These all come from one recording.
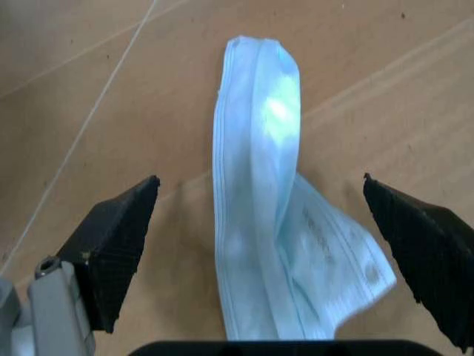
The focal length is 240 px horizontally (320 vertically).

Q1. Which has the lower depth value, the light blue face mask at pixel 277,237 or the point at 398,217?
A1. The point at 398,217

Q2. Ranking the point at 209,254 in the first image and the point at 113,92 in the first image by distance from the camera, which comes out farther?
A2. The point at 113,92 in the first image

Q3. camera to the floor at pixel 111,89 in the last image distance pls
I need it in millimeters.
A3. 209 millimeters

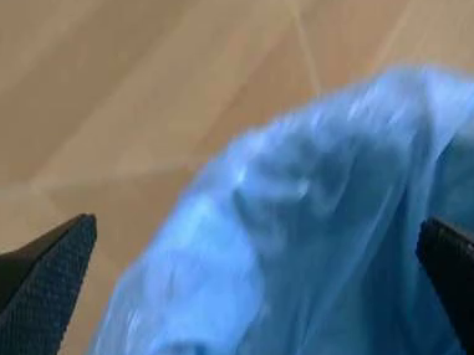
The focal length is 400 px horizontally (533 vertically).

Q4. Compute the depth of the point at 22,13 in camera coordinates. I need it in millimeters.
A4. 684 millimeters

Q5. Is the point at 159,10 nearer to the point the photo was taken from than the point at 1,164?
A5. No

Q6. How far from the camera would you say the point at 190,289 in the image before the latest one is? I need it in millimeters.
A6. 145 millimeters

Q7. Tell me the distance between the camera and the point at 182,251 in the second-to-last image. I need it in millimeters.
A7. 153 millimeters

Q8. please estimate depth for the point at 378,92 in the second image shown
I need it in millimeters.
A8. 244 millimeters

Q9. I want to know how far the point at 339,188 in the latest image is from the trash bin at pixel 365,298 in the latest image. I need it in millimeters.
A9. 83 millimeters

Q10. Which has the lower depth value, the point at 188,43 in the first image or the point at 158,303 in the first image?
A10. The point at 158,303 in the first image

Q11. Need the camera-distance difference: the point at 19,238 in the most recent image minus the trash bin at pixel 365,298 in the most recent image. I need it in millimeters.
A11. 184 millimeters

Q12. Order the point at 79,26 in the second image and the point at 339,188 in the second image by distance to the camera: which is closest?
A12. The point at 339,188 in the second image

